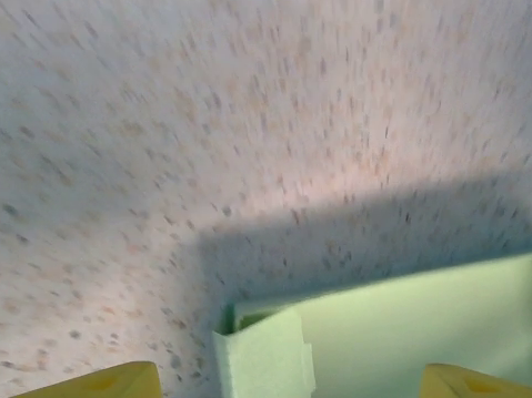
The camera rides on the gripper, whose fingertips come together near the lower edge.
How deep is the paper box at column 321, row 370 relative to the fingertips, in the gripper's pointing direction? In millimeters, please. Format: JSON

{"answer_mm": 66}

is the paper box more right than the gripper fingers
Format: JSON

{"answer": true}

